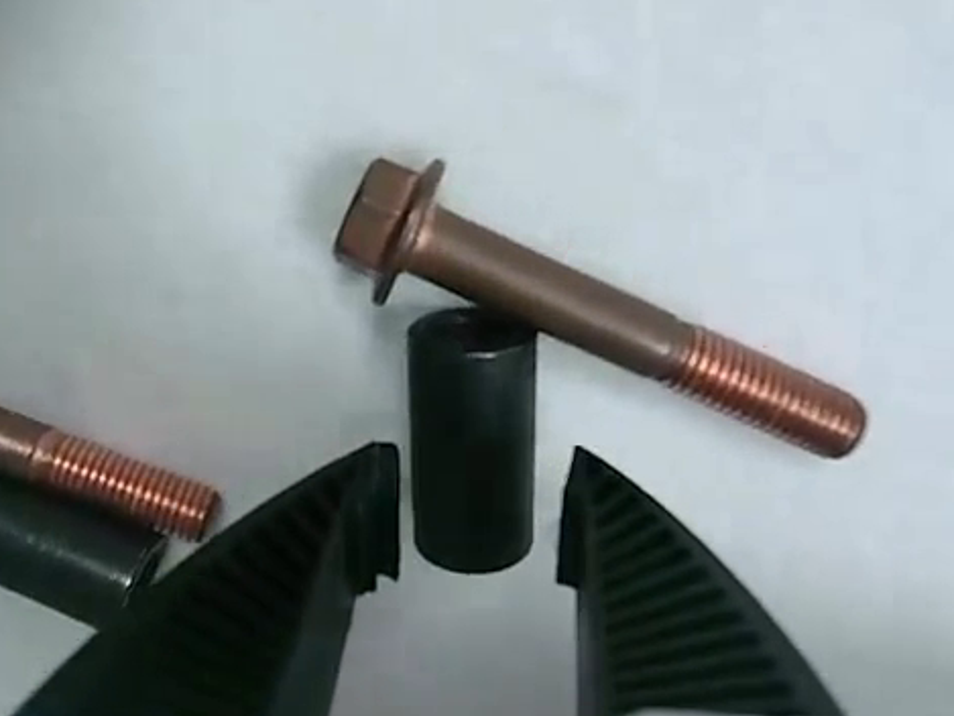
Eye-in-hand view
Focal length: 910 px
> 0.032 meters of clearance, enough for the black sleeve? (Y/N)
Y
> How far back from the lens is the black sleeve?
0.126 meters
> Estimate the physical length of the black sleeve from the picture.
0.038 meters
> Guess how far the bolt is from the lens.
0.121 meters
